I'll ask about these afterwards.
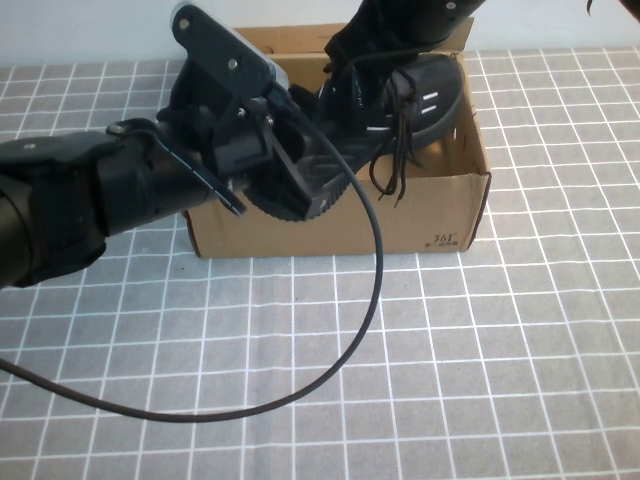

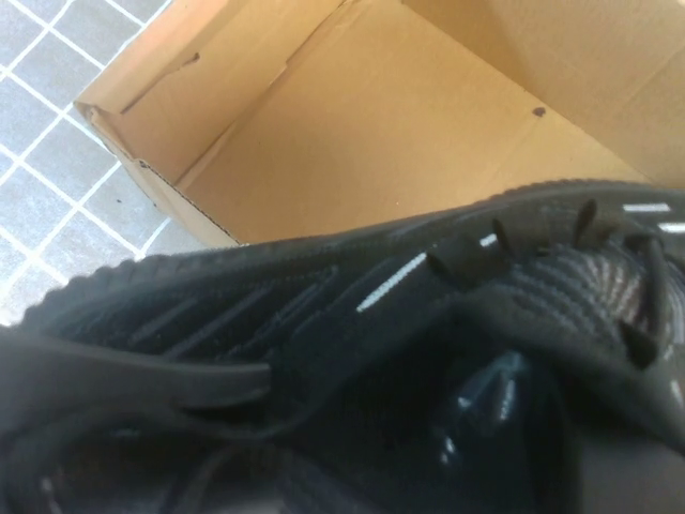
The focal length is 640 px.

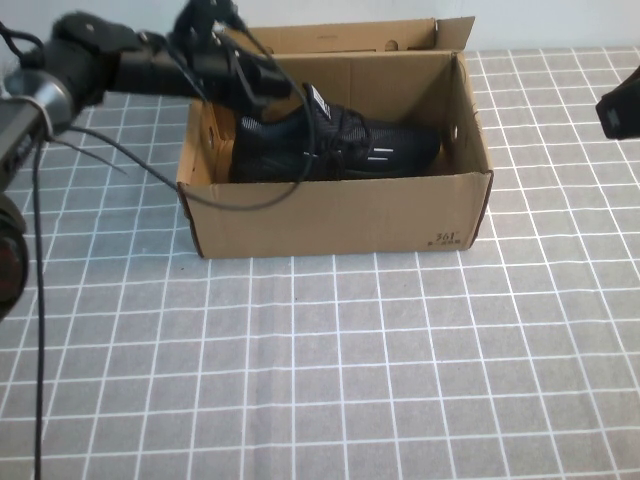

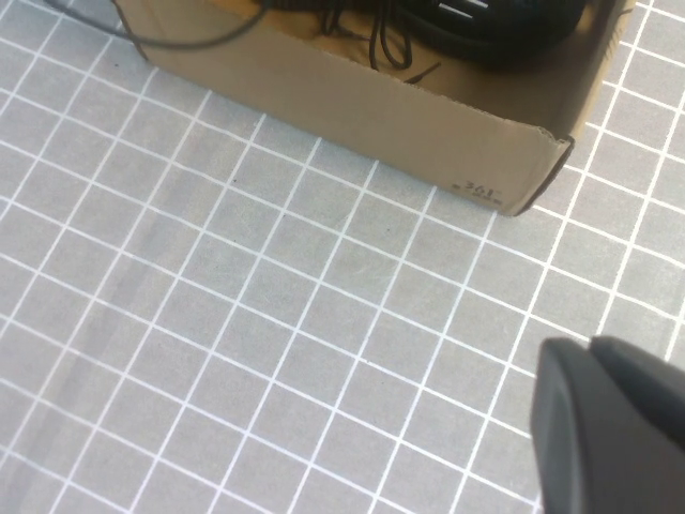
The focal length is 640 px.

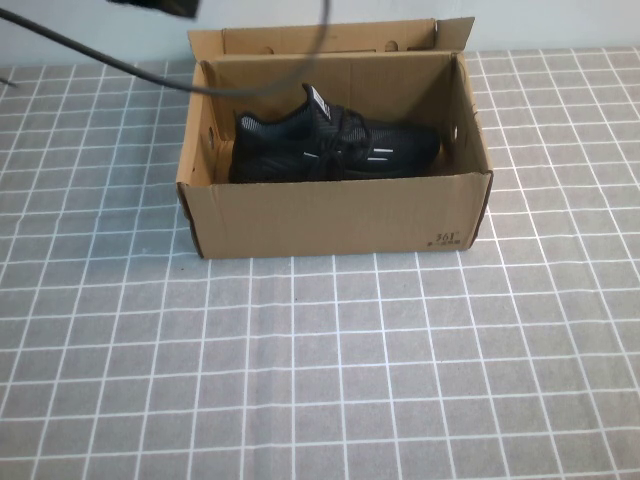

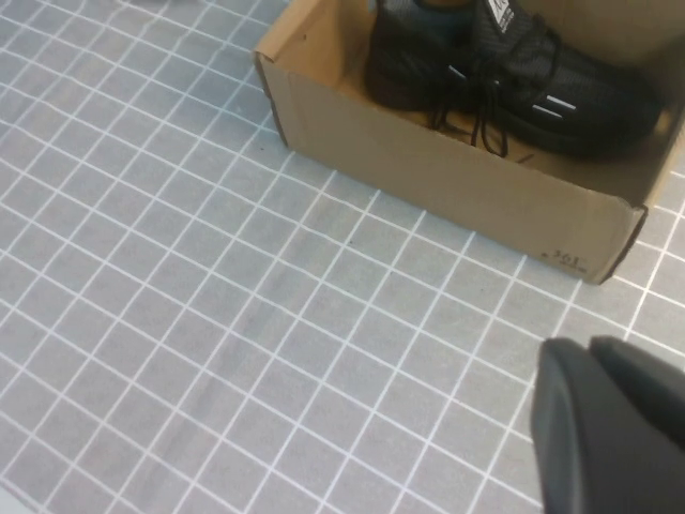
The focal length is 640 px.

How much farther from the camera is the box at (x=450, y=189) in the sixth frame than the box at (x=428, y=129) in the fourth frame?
12.3 centimeters
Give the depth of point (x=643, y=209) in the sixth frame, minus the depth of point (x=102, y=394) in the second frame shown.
32.3 centimeters
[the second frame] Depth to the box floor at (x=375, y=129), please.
39.9 centimeters
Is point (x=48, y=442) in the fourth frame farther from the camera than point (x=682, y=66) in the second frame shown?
yes
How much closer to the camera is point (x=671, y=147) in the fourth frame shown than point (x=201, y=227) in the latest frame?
12.2 centimeters
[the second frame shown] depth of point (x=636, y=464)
7.5 centimeters
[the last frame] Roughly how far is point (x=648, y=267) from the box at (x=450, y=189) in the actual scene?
17.7 centimeters
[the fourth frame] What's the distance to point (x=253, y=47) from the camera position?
40.6 centimeters
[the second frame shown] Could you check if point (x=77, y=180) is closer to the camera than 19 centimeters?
no
